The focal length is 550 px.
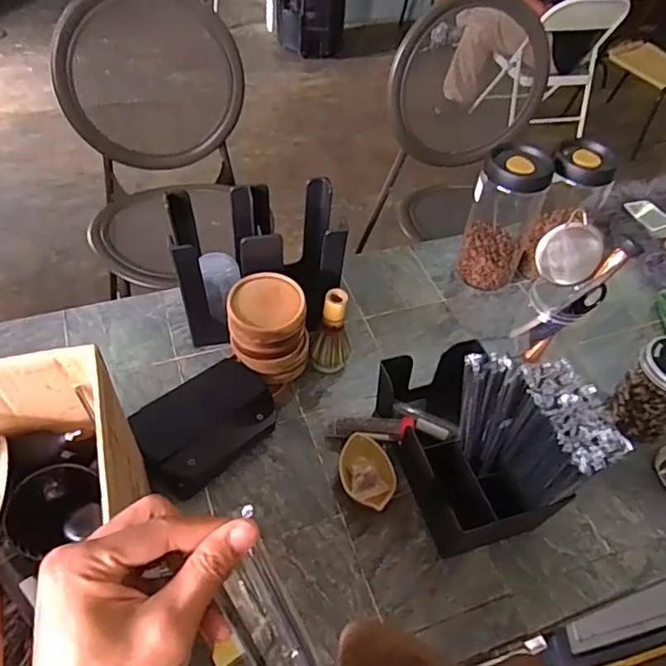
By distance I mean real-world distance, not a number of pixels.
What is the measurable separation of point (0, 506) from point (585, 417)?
56.2 cm

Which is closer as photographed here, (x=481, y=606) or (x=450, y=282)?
(x=481, y=606)

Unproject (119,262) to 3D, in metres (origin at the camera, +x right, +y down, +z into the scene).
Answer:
(-0.487, -0.161, 1.262)

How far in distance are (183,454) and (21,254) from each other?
219.9 cm

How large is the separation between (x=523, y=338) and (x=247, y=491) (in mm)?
486

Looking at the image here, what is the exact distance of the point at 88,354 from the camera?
20.14 inches

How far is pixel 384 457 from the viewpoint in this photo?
2.323 ft

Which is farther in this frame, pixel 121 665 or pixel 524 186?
pixel 524 186

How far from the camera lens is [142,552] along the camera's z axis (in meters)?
0.260

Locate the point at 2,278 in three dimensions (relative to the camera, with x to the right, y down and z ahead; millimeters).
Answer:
(-1399, -233, 2346)

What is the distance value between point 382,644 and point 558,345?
663mm

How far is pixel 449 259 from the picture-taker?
1.036m

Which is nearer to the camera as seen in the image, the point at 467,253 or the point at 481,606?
the point at 481,606

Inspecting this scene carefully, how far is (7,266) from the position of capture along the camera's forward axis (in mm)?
2391

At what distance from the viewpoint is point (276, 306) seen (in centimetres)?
70.2

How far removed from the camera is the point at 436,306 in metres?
0.945

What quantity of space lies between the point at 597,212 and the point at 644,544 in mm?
670

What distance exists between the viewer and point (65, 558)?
9.82 inches

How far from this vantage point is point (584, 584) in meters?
0.655

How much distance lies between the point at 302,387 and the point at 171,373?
19.1cm

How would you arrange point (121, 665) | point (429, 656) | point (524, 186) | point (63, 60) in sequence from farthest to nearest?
point (63, 60) > point (524, 186) > point (429, 656) > point (121, 665)

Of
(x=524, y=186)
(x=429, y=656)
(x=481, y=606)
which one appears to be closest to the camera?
(x=429, y=656)

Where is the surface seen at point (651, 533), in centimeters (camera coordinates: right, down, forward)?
(40.9, 25.7, 71.1)
